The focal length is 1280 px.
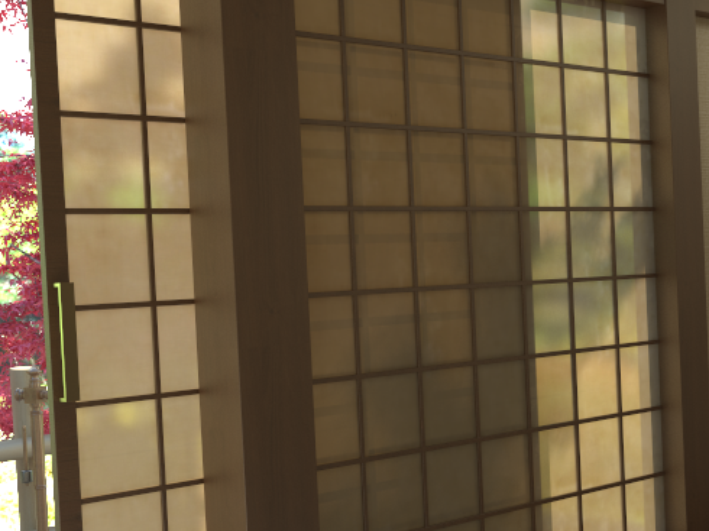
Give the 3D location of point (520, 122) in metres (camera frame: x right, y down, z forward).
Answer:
(0.56, -0.48, 4.35)

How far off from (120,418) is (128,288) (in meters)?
0.35

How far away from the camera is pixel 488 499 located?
4173mm

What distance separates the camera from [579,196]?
4549mm

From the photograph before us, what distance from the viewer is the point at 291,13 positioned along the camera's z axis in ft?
11.7

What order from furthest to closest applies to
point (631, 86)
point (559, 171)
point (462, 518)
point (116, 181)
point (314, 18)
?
1. point (631, 86)
2. point (559, 171)
3. point (462, 518)
4. point (314, 18)
5. point (116, 181)

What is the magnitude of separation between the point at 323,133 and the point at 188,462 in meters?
1.02

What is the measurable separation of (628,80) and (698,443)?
4.56ft

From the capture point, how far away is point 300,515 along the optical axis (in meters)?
3.52

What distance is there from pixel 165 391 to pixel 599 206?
189cm

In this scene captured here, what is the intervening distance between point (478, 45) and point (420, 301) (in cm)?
88

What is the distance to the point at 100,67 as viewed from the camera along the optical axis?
11.1ft

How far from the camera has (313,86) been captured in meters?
3.74

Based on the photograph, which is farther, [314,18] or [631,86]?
[631,86]

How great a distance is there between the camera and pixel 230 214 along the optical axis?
3406mm

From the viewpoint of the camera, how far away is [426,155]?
13.2ft

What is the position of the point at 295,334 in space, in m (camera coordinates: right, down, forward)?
(-0.16, 0.19, 3.54)

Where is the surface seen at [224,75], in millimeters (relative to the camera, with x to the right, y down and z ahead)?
(-342, -499, 3410)

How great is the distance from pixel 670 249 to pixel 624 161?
378 mm

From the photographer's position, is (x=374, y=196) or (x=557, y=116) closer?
(x=374, y=196)

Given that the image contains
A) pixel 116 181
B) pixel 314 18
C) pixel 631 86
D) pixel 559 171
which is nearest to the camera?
pixel 116 181

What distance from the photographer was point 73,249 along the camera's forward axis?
3314 mm

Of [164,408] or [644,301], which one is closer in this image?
[164,408]
